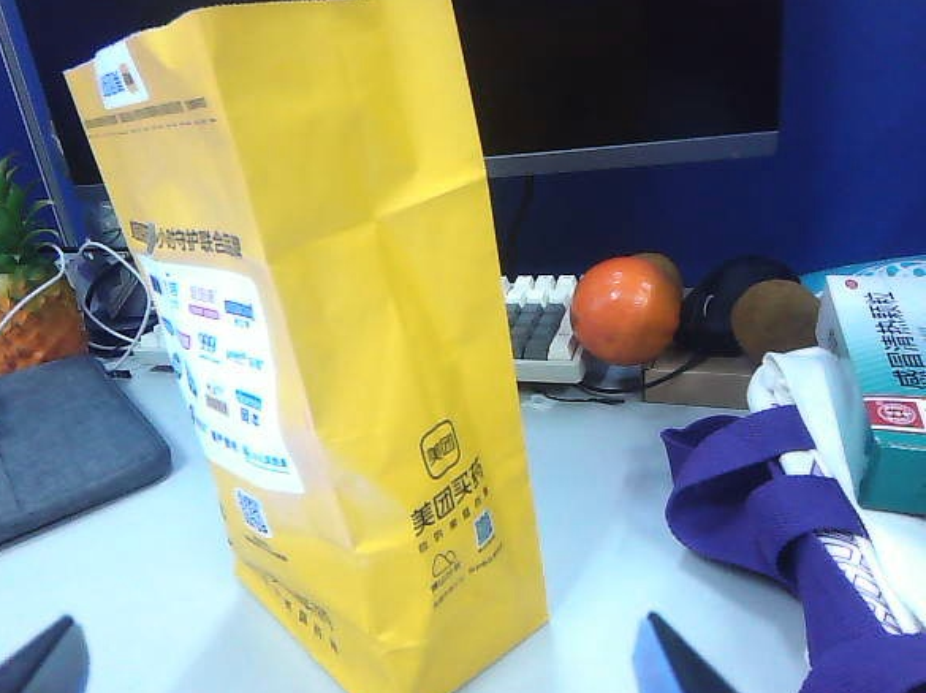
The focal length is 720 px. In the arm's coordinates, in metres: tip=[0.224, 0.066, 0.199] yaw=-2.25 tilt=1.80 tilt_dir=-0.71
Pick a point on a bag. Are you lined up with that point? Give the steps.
Bag: at (342, 334)
Going straight down, the gripper lands: below the image
Offset right in the image ≈ -0.024 m
Offset up in the image ≈ 0.149 m
Image right, in the arm's axes = (cos(yaw), sin(yaw)) = (cos(-2.25), sin(-2.25)) = (-0.628, -0.778)
Image up, in the arm's axes = (-sin(yaw), cos(yaw)) = (0.778, -0.628)
Move = offset right × image right + offset up × image up = -0.024 × (-0.628, -0.778) + 0.149 × (0.778, -0.628) = (0.131, -0.075) m
New position = tip + move = (0.224, 0.066) + (0.131, -0.075) = (0.355, -0.009) m
Distance to move = √(0.131² + (-0.075)²) = 0.151 m
Lined up (within 0.02 m)? 0.151 ≥ 0.02, so no
